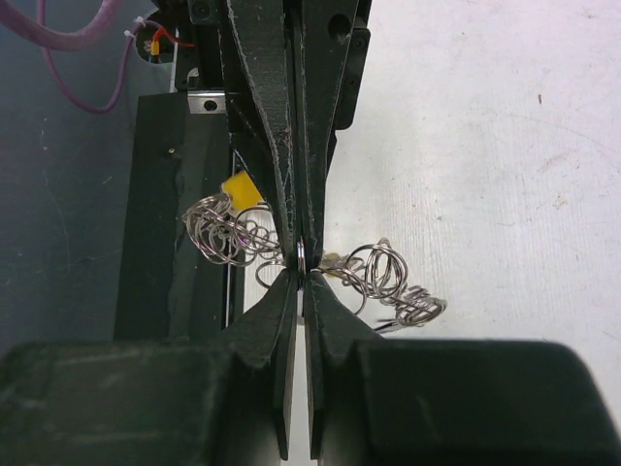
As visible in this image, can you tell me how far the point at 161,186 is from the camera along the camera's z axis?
48.3 centimetres

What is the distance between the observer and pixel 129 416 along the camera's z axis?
0.030 meters

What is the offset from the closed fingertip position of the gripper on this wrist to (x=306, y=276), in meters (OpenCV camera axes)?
(0.002, -0.003, -0.013)

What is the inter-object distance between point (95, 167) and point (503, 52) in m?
0.537

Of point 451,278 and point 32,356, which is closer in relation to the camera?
point 32,356

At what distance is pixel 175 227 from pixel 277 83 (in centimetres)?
37.9

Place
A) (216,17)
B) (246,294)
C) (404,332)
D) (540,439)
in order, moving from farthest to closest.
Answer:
(246,294) → (404,332) → (216,17) → (540,439)

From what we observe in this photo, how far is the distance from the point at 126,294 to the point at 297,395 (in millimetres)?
236

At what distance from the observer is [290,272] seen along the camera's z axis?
0.448 ft

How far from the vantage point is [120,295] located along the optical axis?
460 mm

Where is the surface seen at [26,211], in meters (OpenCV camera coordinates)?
(-0.378, -0.028, 0.506)

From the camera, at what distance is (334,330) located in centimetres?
8.6

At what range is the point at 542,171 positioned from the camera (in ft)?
1.369

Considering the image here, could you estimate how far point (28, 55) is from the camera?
0.565 m

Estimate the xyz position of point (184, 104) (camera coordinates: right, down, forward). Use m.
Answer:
(-0.164, -0.169, 0.504)

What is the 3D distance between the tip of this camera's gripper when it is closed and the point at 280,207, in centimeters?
3.3

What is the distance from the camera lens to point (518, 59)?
45.0 centimetres

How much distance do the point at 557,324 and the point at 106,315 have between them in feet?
1.642

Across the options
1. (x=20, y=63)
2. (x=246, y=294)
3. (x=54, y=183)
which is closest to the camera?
(x=246, y=294)

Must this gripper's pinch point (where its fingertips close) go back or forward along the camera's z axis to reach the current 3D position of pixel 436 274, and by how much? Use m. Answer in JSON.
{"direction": "forward", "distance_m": 0.261}

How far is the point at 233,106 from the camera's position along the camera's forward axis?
16.3 centimetres

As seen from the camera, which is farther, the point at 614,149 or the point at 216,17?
the point at 614,149

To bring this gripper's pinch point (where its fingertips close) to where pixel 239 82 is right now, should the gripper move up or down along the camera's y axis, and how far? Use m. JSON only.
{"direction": "up", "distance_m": 0.080}

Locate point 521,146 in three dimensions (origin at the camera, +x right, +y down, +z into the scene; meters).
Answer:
(0.240, -0.096, 0.427)

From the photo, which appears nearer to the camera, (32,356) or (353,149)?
(32,356)

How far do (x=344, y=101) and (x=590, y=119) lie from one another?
39.1 centimetres

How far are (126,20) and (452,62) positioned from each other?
464 mm
